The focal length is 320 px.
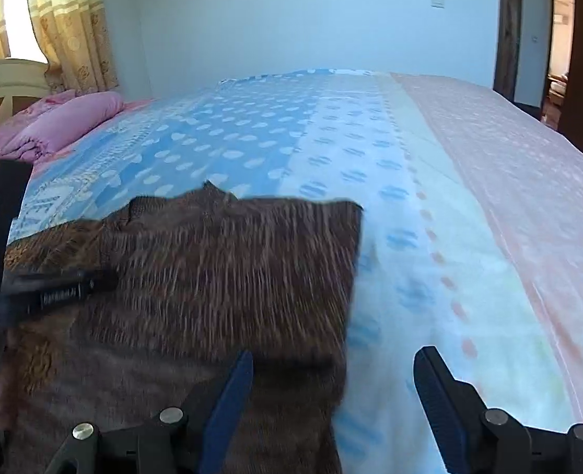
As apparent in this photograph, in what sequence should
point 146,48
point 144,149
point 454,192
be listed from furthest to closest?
point 146,48, point 144,149, point 454,192

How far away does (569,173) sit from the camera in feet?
1.180

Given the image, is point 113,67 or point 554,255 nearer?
point 554,255

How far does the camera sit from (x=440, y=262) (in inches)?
9.65

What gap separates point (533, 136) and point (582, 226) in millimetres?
335

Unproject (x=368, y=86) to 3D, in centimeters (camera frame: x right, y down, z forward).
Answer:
(21.0, -44.5, 84.9)

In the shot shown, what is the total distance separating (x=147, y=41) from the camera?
1.925m

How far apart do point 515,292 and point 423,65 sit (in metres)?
2.088

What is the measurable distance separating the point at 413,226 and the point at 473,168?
18.0 centimetres

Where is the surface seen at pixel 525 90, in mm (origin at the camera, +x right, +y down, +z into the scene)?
(2782, -1922, 2880)

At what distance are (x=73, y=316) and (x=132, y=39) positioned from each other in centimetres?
236.2

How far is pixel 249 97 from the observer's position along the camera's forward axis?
864 mm

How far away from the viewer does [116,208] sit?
0.418 m

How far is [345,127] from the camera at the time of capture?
20.64 inches

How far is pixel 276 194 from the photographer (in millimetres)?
356

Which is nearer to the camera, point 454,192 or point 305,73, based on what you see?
point 454,192

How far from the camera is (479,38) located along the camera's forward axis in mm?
1569

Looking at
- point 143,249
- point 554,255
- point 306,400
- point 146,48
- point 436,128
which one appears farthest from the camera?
point 146,48

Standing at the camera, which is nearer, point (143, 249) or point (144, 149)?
point (143, 249)

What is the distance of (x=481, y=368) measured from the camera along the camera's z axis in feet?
0.528

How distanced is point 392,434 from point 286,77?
1.239m

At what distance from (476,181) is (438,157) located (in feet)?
0.256

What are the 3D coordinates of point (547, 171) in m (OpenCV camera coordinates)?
(0.378, -0.111, 0.364)
